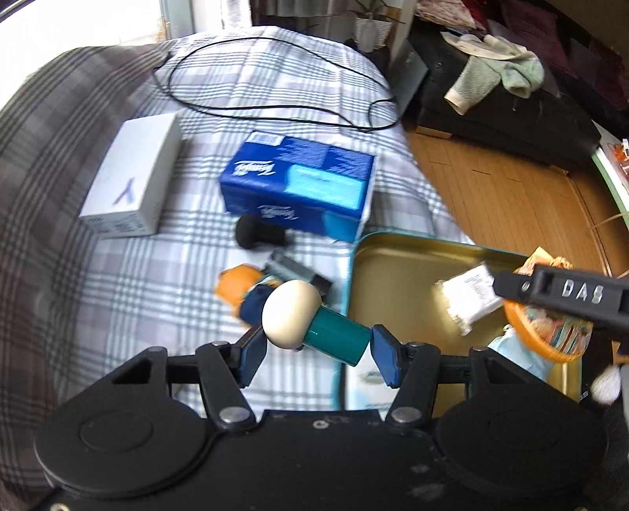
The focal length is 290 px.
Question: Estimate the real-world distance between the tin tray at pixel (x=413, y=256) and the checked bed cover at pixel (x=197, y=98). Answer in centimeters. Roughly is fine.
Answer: Approx. 45 cm

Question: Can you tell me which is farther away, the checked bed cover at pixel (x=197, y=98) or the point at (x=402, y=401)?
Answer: The checked bed cover at pixel (x=197, y=98)

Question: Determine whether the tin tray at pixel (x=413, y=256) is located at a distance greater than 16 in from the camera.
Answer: No

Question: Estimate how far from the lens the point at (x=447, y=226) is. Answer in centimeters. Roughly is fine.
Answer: Approx. 40 cm

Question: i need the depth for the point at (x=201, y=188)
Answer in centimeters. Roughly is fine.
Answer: Approx. 35 cm

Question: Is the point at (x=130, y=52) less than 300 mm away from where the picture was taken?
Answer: No

